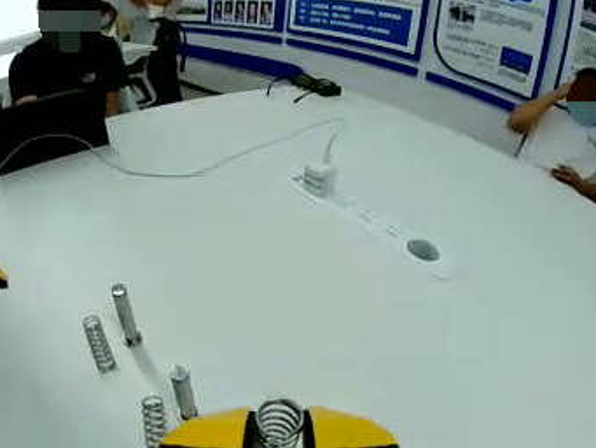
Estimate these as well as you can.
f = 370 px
**Question:** The spot at (345,56) is less than 10 ft from camera, true? True or false?
**Answer:** True

**Question:** The spot at (544,16) is less than 9 ft from camera, true? True or false?
**Answer:** True

**Question:** The spot at (325,14) is less than 5 ft from camera, true? True or false?
**Answer:** False

**Question:** The spot at (465,380) is less than 2 ft from camera, true? True or false?
**Answer:** True

**Question:** The spot at (242,63) is less than 20 ft from camera, true? True or false?
**Answer:** True

**Question:** The spot at (117,179) is less than 1 ft from camera, true? True or false?
**Answer:** False

**Question:** Need depth of the spot at (465,90) from the camera. (in feet) Number only.
**Answer:** 6.2

**Question:** Report the point-to-point distance between the spot at (465,90) and the spot at (465,380). (in feet) Number only.
**Answer:** 6.7

